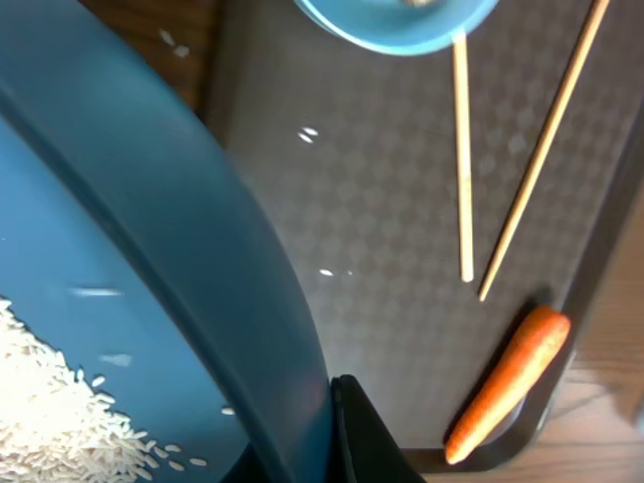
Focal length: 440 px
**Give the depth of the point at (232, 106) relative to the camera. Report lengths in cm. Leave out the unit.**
22.6

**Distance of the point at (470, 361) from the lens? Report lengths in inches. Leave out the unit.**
12.8

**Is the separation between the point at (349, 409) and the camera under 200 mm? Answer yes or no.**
Yes

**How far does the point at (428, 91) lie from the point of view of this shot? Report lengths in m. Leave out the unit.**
0.255

